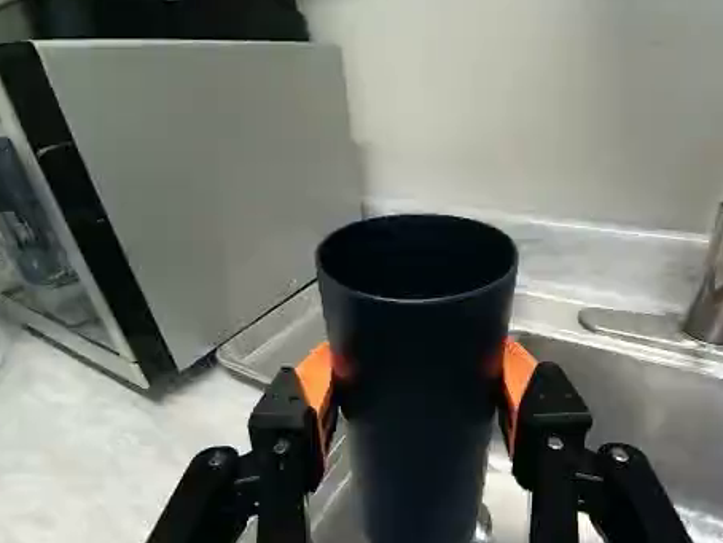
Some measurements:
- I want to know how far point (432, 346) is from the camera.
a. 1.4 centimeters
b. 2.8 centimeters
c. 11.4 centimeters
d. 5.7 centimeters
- c.
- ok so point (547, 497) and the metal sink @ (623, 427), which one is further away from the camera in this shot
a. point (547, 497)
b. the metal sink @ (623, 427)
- b.
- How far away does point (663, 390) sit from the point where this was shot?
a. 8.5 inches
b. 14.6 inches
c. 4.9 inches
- b.
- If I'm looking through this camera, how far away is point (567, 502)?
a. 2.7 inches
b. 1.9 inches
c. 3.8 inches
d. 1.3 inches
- c.
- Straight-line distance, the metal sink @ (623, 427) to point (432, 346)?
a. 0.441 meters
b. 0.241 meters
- a.
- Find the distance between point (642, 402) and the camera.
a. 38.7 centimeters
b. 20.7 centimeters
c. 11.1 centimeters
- a.
